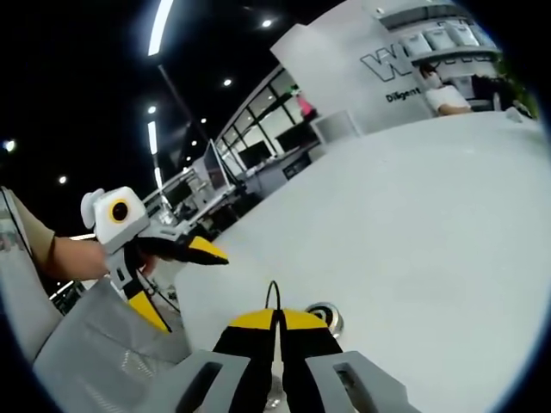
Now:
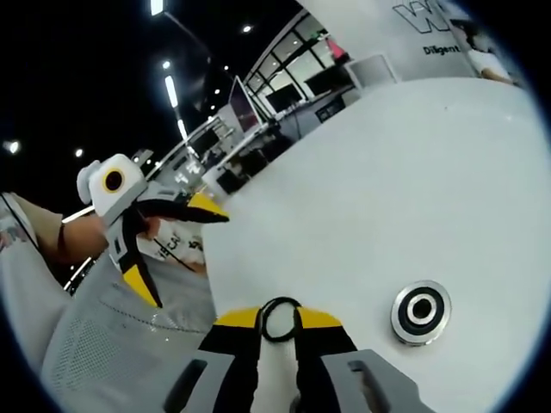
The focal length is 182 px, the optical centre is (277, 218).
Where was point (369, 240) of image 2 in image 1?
[297, 282]
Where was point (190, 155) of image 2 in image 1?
[164, 204]
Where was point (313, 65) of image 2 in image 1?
[284, 121]
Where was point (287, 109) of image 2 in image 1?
[257, 166]
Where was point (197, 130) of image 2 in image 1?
[172, 180]
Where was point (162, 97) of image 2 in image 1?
[143, 142]
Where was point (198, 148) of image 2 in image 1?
[171, 199]
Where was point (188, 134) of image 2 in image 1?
[163, 183]
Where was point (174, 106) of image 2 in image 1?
[153, 152]
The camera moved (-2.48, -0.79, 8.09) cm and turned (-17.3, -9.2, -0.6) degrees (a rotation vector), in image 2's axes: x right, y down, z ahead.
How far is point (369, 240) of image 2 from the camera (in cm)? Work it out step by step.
Same point in image 1: (297, 282)
Lens distortion: too large to triangulate
Depth: about 15.9 cm
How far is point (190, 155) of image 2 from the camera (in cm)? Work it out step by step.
Same point in image 1: (164, 204)
Lens distortion: too large to triangulate
Depth: about 413.9 cm
